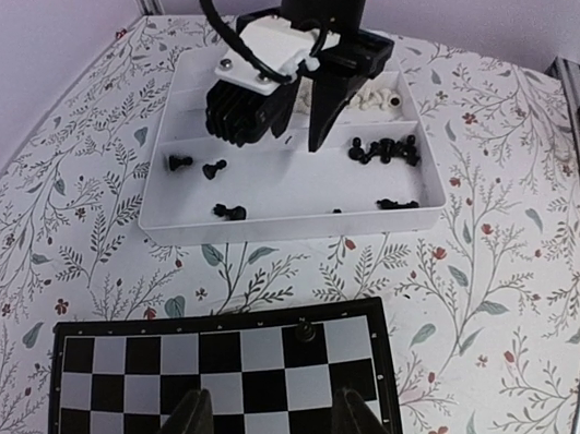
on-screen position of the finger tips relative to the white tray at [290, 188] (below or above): below
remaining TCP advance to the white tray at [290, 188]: 267 millimetres
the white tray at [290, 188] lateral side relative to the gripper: right
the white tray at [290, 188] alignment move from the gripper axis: right by 17 millimetres; down by 38 millimetres
